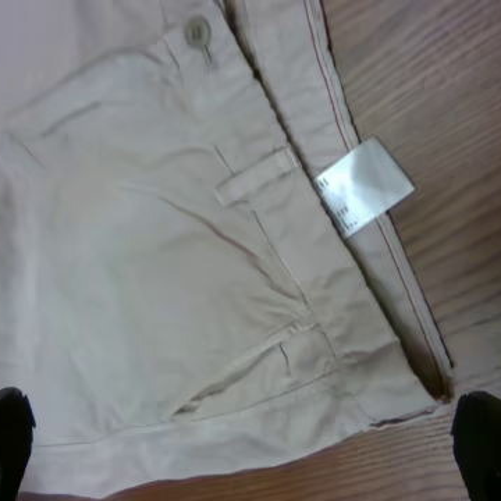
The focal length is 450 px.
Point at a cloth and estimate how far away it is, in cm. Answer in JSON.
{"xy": [124, 277], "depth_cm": 33.8}
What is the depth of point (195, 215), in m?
0.299
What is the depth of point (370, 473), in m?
0.295
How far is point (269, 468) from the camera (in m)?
0.330
